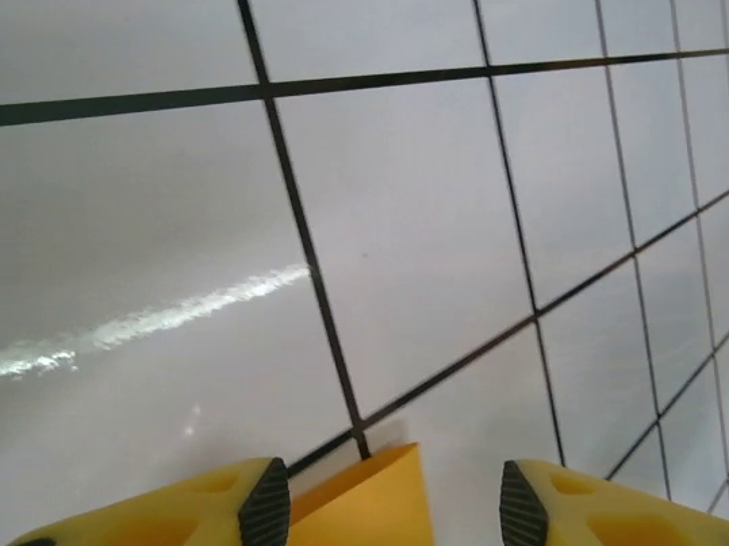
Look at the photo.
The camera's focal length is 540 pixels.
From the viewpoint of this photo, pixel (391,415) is 6.7 inches away.
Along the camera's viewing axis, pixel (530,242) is 8.7 inches out.
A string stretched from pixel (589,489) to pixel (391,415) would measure 3.9 inches.
